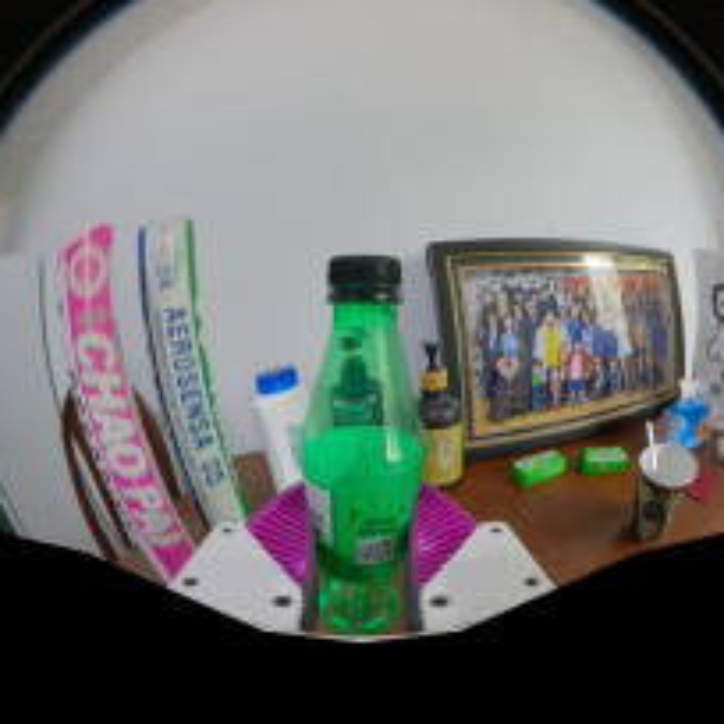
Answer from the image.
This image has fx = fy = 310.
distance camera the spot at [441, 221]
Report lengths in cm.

About 48.9 cm.

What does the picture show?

A gripper's view of a green bottle between its jaws, with tubes, bottles, a cup and a framed group photo on a brown table behind it.

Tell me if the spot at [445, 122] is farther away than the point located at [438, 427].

Yes.

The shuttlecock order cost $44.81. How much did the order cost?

The order cost $44.81.

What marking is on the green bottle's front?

It has a square, QR-style code with small dark print above it.

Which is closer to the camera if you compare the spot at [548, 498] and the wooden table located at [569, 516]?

The wooden table located at [569, 516].

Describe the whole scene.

A green plastic bottle with a dark cap stands between the gripper's jaws, in front of a brown tabletop. Behind it are two tall printed tubes, a white bottle with a blue cap, a dark pump bottle and a framed group photo against a pale wall. To the right are two small green packets and a patterned cup with a white stick in it.

